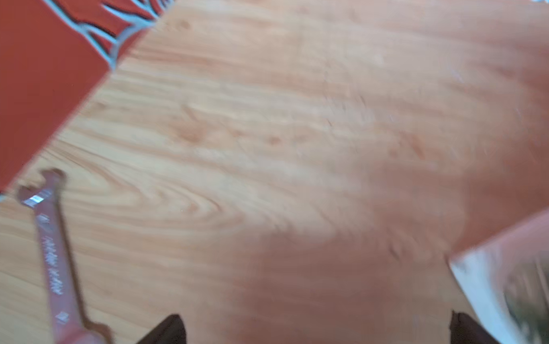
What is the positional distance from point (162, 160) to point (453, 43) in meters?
0.302

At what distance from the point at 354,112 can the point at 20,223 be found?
25.8cm

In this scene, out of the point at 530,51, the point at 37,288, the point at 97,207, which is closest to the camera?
the point at 37,288

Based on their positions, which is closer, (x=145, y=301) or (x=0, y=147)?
(x=145, y=301)

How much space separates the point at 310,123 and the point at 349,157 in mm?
45

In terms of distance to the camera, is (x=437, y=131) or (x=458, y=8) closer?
(x=437, y=131)

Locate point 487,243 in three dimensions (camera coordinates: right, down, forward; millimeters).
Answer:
(141, 44, 159)

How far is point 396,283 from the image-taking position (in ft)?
0.518

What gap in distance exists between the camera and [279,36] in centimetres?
29.7

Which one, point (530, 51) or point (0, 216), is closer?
point (0, 216)

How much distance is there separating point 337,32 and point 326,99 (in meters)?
0.098

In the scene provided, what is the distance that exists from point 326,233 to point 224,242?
0.225 feet

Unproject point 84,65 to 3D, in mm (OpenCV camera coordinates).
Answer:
(-197, -105, 321)

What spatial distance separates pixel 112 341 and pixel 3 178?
0.197 metres

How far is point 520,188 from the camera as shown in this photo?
174mm

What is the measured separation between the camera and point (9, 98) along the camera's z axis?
27.0 centimetres

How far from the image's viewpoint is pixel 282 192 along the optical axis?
7.88 inches

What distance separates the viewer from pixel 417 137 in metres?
0.209

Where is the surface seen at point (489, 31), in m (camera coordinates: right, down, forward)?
(0.236, -0.145, 0.265)

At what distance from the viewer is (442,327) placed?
0.142 m

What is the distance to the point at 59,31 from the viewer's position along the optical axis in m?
0.294

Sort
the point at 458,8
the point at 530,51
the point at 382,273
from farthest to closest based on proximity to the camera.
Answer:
1. the point at 458,8
2. the point at 530,51
3. the point at 382,273

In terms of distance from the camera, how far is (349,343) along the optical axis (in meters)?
0.147
